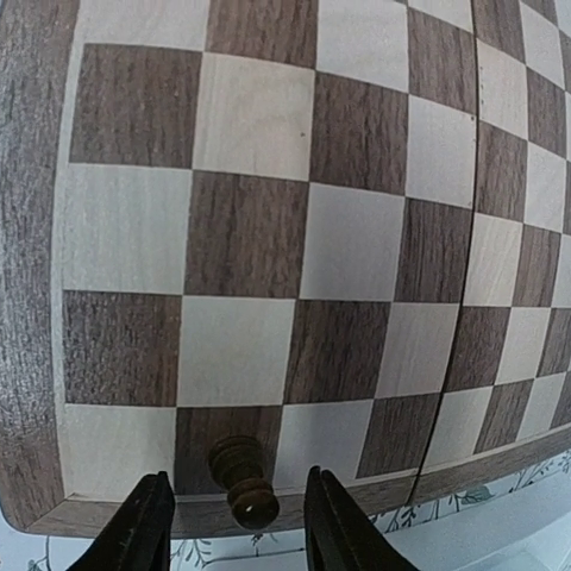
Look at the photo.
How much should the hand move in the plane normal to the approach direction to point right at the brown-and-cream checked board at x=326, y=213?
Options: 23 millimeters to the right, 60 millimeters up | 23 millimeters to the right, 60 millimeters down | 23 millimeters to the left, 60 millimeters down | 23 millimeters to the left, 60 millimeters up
23 millimeters to the right, 60 millimeters up
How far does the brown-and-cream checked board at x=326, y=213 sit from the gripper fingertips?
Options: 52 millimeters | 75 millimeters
75 millimeters
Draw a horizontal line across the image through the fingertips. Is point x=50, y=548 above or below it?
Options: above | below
below
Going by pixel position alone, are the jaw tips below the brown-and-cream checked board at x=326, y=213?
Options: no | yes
yes
